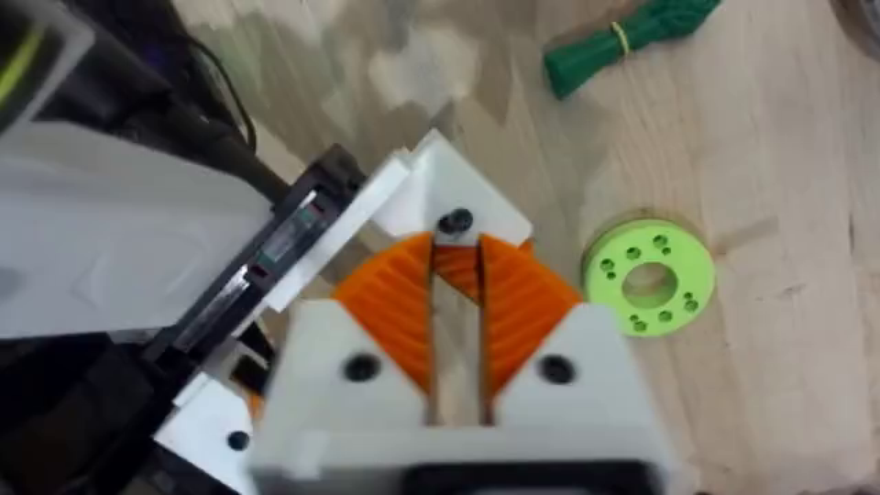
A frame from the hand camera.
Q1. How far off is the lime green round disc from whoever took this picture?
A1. 37.3 cm

